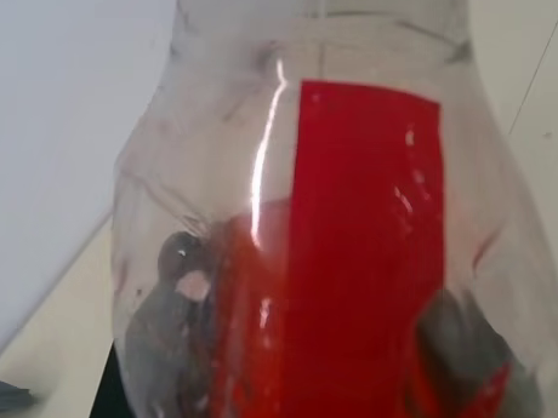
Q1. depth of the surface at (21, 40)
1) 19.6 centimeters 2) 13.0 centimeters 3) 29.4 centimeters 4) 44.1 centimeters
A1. 4)

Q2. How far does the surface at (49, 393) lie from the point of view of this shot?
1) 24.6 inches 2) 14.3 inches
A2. 2)

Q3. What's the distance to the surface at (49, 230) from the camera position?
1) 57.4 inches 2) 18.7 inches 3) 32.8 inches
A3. 2)

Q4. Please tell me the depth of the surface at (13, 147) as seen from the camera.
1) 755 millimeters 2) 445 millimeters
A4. 2)

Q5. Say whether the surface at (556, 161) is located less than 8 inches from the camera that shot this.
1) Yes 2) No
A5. 2)

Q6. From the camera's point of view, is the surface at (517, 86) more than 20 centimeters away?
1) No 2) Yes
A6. 2)

